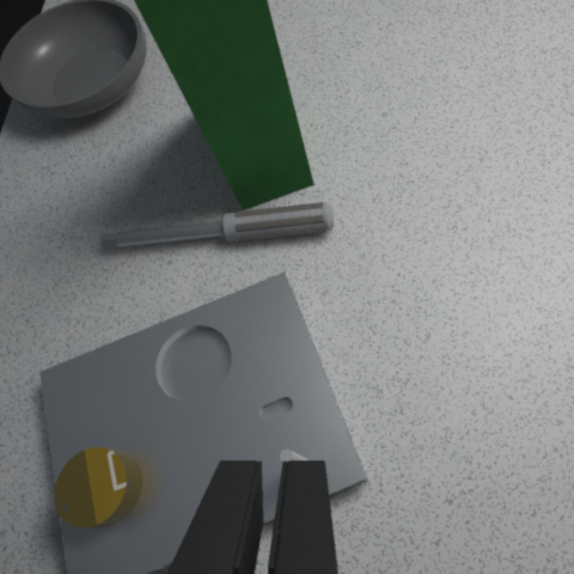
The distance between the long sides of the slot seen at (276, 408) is 8 mm.
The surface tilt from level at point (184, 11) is 90°.
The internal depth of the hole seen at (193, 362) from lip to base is 6 mm.
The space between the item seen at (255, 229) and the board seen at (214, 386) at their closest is 26 mm.
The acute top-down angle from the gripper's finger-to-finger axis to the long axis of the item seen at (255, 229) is 3°.
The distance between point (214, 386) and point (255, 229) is 92 mm.
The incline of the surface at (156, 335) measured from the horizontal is 0°.
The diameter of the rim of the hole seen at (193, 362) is 41 mm.
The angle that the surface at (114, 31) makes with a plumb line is 49°.
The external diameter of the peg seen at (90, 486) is 34 mm.
